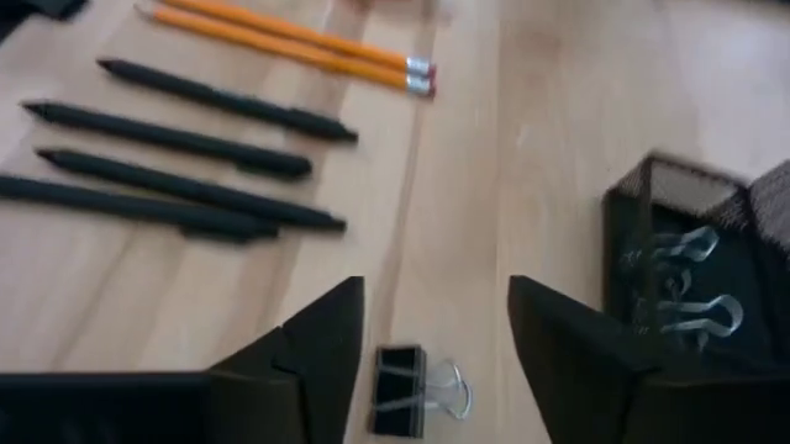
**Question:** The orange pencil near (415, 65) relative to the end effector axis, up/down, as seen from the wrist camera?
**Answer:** Up by 60 mm.

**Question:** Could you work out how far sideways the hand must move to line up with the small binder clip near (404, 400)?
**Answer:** Left by 8 mm.

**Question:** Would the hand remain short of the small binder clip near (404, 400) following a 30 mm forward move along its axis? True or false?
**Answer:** False.

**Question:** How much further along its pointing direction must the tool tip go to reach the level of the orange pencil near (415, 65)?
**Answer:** 169 mm.

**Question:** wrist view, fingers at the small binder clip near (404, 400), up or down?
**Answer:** Down.

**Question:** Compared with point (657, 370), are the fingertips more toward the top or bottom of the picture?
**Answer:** Top.

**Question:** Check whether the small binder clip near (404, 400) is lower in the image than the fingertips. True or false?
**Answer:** True.

